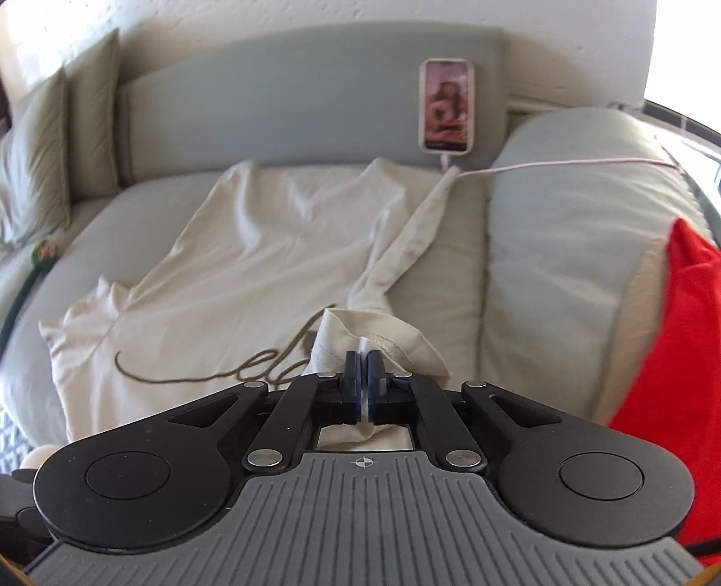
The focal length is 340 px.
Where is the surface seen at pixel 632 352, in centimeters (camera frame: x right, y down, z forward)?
(19.2, 4.8, 18.6)

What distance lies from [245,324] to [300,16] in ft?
2.059

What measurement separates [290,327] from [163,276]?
215mm

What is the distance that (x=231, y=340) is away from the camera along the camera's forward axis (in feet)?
1.025

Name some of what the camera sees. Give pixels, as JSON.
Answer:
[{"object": "sleeve", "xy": [383, 334]}]

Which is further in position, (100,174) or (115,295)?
(100,174)

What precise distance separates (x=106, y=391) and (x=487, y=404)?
0.359 meters

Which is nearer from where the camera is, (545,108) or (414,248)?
(414,248)

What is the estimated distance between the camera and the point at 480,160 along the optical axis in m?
0.495

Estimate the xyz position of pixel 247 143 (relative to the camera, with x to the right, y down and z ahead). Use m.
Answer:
(-0.238, -0.277, 0.586)

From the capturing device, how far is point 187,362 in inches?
11.47

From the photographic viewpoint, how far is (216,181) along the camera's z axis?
0.525m

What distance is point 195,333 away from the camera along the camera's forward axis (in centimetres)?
31.9

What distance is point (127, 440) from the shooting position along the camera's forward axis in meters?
0.053

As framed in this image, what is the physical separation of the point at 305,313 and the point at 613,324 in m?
0.287

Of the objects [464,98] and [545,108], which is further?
[545,108]

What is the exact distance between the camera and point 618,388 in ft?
0.586

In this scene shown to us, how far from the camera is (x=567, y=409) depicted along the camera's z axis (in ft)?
0.683
